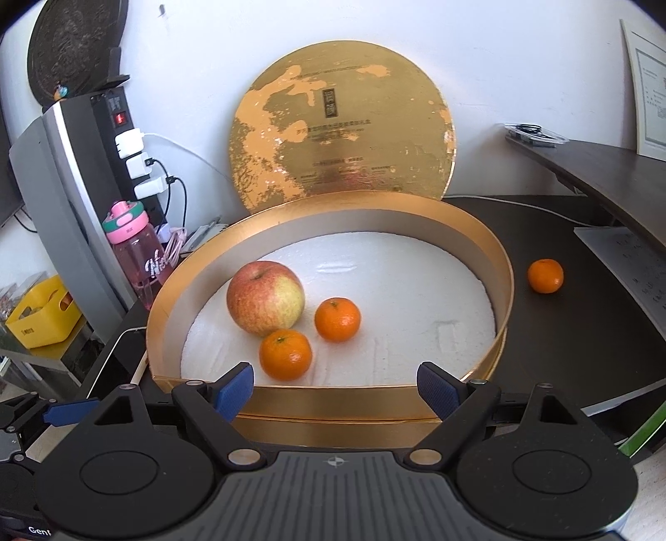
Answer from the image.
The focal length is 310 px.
Find out if the gold box at pixel 333,395 is farther than 100 mm from the camera
Yes or no?
Yes

Are the camera and the surface at 379,362 separated by more than 380 mm? Yes or no?
No

Give the 3D distance separating the surface at 379,362 and the surface at 78,328. I need it in mm. No need to be exact. Just the number.
797

Report the point-to-point distance between the surface at 570,202 and the gold box at pixel 333,395. I need it in mm. No need to be exact. Just the number.
628

What depth does the camera see the surface at 383,375 at, in mm? No need to be exact. Just the number.
263

Hey, which is nearer the camera, the surface at 365,358 or the surface at 78,328?
surface at 365,358

Work out how far the surface at 131,366 is from the surface at 223,503. I need it in mm. No need to be exact. Just the number.
379

Looking at this photo, would you say the surface at 570,202 is nearer to the camera than the surface at 223,503? Yes or no?
No

